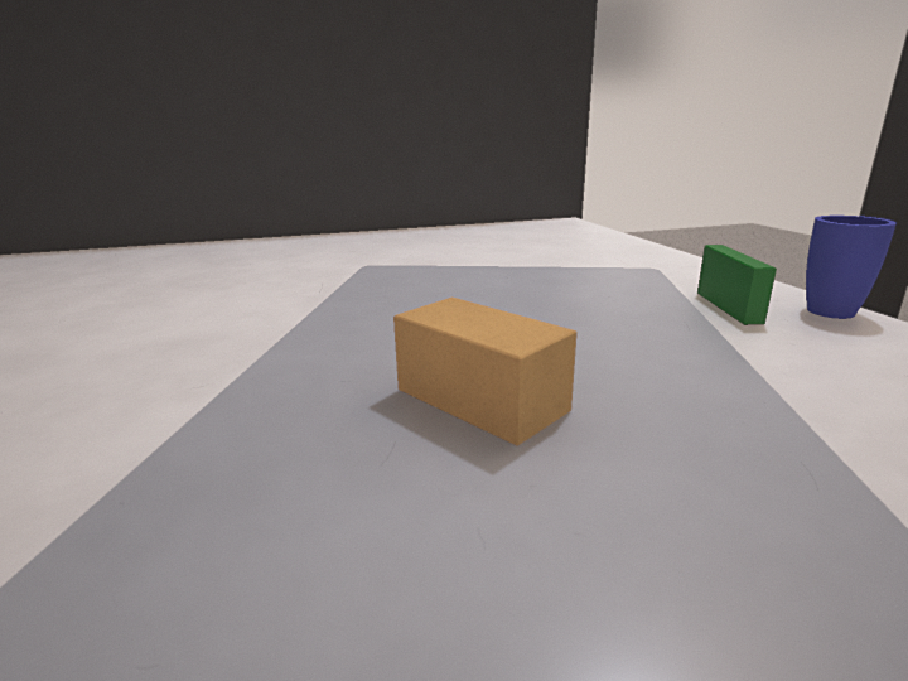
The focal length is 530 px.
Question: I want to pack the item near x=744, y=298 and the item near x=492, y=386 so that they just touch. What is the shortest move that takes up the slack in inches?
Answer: Roughly 7.4 inches

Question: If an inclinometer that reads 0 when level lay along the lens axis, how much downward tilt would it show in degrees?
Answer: Roughly 22°

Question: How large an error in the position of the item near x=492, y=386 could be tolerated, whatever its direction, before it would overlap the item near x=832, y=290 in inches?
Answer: Roughly 9.5 inches

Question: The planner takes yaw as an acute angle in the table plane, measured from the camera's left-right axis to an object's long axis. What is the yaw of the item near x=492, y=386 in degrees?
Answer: Roughly 44°

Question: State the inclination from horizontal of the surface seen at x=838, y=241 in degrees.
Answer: Roughly 88°

